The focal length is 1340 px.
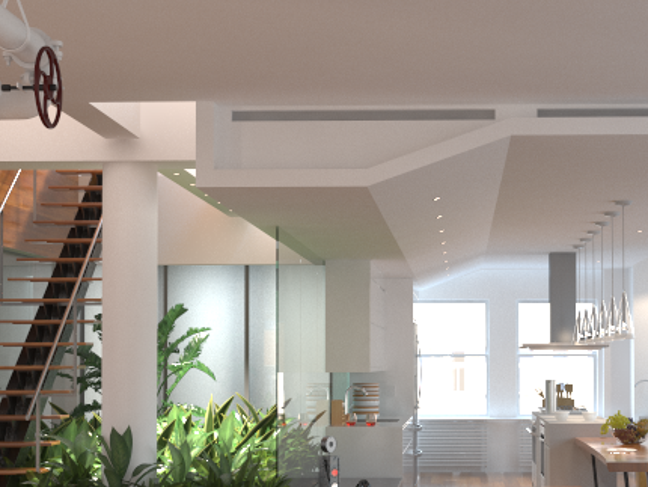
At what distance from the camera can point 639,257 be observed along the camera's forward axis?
571 inches

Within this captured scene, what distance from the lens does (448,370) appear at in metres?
16.7

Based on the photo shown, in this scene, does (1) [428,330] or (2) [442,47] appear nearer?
(2) [442,47]

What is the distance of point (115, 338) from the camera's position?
26.5 feet

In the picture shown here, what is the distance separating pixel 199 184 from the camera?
22.8 ft

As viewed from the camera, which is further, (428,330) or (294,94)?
(428,330)

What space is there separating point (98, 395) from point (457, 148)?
6581 millimetres

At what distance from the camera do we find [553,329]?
1387 centimetres

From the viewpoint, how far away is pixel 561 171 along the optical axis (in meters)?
8.05

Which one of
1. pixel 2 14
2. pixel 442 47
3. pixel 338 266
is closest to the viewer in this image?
pixel 2 14

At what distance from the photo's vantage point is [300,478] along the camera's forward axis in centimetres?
988

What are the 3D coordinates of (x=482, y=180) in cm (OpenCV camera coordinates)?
(97, -39, 817)

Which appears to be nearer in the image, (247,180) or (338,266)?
(247,180)

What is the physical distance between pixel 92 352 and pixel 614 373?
24.2 feet

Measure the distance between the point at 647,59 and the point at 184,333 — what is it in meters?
6.29

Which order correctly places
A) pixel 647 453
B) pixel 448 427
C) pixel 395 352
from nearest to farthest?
pixel 647 453 → pixel 395 352 → pixel 448 427

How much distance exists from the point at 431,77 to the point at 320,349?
531cm

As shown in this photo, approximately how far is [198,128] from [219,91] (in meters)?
0.33

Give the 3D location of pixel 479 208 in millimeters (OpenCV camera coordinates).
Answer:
(1134, -252, 9689)

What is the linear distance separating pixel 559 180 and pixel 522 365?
843 cm

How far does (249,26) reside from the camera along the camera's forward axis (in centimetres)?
543

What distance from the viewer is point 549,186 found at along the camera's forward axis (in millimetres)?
8742

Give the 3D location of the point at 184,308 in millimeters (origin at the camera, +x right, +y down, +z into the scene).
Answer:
(-1183, 559, 11535)
